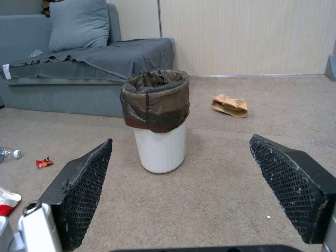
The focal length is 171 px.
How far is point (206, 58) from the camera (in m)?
1.516
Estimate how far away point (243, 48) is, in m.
1.379
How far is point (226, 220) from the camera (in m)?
0.481
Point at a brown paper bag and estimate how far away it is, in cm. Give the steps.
Location: (229, 104)
Edges: (211, 102), (247, 109)
Apparent span = √((247 - 211)² + (109 - 102)²) = 37 px
Actual span ≈ 20.6 cm
Distance from the camera = focal length · actual span / apparent span = 171 · 20.6 / 37 = 95.2 cm
